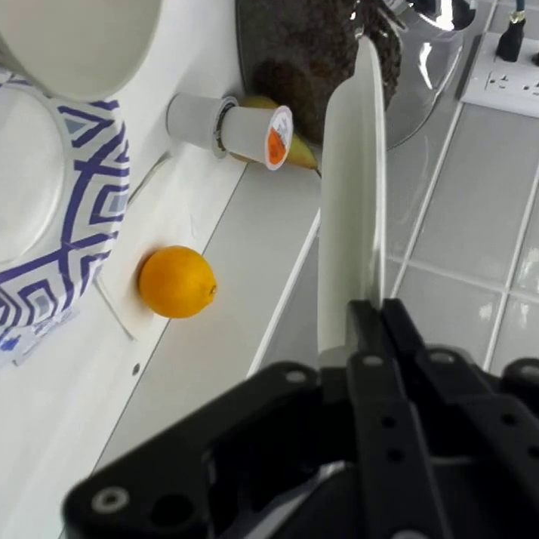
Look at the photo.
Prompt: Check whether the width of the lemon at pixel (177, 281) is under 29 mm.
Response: no

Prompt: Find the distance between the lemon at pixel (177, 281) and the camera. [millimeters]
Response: 479 mm

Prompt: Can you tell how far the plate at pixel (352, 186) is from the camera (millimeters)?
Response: 164 mm

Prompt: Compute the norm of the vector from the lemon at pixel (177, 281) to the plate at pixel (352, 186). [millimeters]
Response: 334 mm

